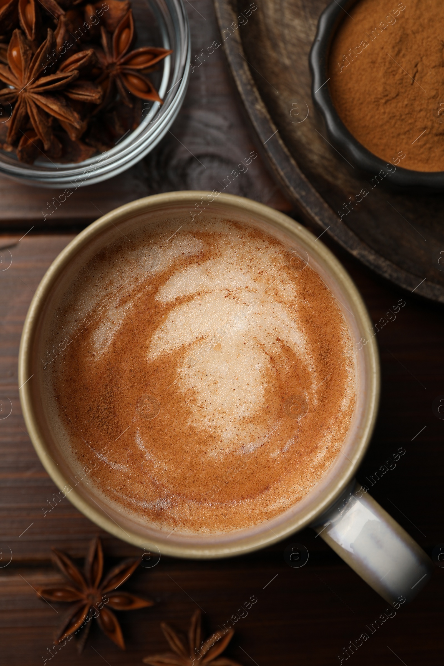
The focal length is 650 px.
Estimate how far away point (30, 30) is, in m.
0.182
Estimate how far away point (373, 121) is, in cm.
18.3
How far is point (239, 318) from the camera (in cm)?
17.0
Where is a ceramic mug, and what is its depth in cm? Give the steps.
Position in the image: (335, 487)
Edges: (62, 251), (418, 591)
Size in pixels = √((418 - 62)² + (591 - 251)²) = 492 px
True size ≈ 11.4 cm
Distance = focal length × true size / size in pixels = 650 × 11.4 / 492 = 15.1 cm
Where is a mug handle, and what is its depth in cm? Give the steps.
Position in the image: (375, 545)
Edges: (333, 504), (419, 591)
Size in pixels = √((419 - 333)² + (591 - 504)²) = 122 px
True size ≈ 2.7 cm
Distance = focal length × true size / size in pixels = 650 × 2.7 / 122 = 14.4 cm
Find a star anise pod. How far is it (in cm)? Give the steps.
Position in the image: (93, 594)
Edges: (53, 551), (124, 642)
Size in pixels = √((124 - 53)² + (642 - 551)²) = 115 px
True size ≈ 3.6 cm
Distance = focal length × true size / size in pixels = 650 × 3.6 / 115 = 20.3 cm
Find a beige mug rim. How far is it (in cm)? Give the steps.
Position in the image: (276, 222)
Edges: (127, 204), (274, 542)
Size in pixels = √((274 - 127)² + (542 - 204)²) = 369 px
True size ≈ 8.4 cm
Distance = focal length × true size / size in pixels = 650 × 8.4 / 369 = 14.8 cm
